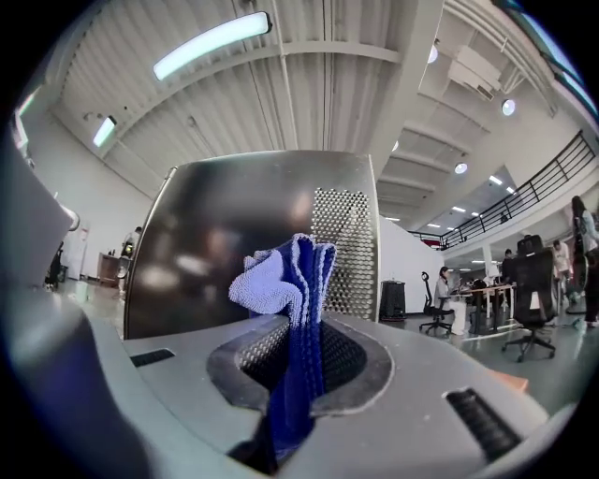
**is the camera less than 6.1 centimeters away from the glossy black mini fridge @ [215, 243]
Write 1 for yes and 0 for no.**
0

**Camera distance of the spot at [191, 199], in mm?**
Approx. 161 millimeters

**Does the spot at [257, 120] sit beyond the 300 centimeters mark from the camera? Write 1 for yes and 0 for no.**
0

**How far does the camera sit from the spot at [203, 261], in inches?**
Approx. 5.2 inches

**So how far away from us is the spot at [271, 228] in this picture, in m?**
Approx. 0.139 meters

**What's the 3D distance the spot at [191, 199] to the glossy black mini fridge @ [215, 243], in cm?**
Approx. 8.9 centimeters

